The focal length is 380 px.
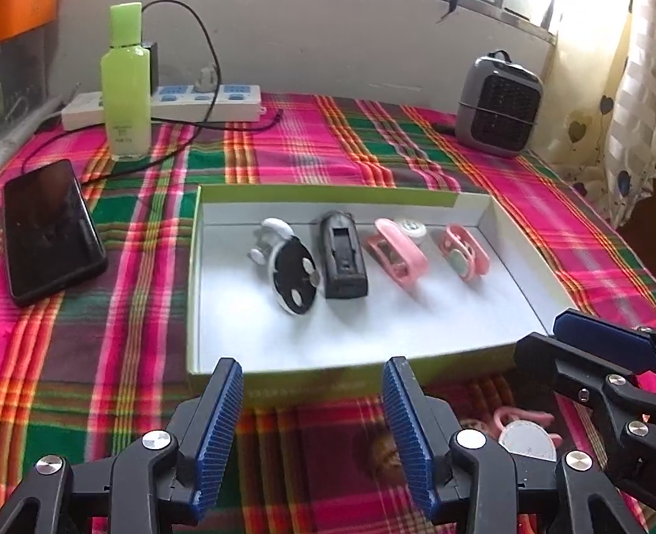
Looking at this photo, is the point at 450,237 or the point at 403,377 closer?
the point at 403,377

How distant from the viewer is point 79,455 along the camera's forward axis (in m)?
0.134

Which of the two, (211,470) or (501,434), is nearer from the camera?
(211,470)

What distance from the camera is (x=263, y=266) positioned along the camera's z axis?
244mm

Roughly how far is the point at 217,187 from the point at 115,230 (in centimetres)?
8.7

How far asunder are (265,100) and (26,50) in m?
0.380

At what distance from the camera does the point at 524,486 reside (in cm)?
6.4

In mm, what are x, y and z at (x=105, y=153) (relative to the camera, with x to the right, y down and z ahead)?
(-233, -121, 333)

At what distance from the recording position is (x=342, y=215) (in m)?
0.263

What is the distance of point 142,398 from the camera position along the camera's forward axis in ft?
0.541

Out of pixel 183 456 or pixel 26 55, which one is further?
pixel 26 55

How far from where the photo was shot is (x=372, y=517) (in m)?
0.143

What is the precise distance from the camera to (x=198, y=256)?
22.5 cm

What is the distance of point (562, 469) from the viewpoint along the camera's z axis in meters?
0.063

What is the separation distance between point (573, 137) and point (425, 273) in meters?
0.657

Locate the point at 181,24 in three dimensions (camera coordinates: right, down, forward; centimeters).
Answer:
(-22.7, -38.7, 47.4)

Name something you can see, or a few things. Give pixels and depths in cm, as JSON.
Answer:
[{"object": "small grey heater", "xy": [498, 107], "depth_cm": 43.5}, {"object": "power strip", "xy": [202, 101], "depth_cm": 39.5}, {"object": "green bottle", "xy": [126, 82], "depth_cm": 27.2}, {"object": "pink clip", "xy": [526, 440], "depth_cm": 14.7}, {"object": "black block", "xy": [343, 256], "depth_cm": 23.4}, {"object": "pink-and-pale clip", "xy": [462, 253], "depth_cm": 26.8}]

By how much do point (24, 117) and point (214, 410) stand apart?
57.2 cm
